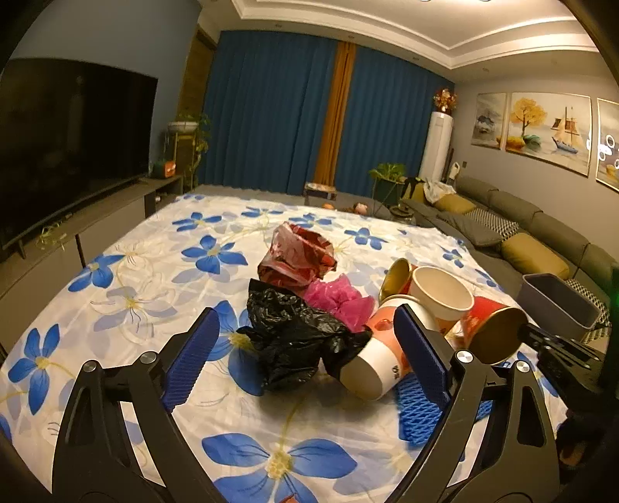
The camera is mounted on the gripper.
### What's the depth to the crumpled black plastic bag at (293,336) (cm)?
about 15.4 centimeters

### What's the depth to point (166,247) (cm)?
about 32.6 centimeters

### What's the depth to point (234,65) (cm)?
about 245.0 centimeters

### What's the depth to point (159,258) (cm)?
about 29.6 centimeters

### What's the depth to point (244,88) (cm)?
about 261.4 centimeters

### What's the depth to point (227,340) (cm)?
about 20.3 centimeters

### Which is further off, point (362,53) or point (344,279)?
point (362,53)

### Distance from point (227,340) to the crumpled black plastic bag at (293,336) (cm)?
about 8.7 centimeters

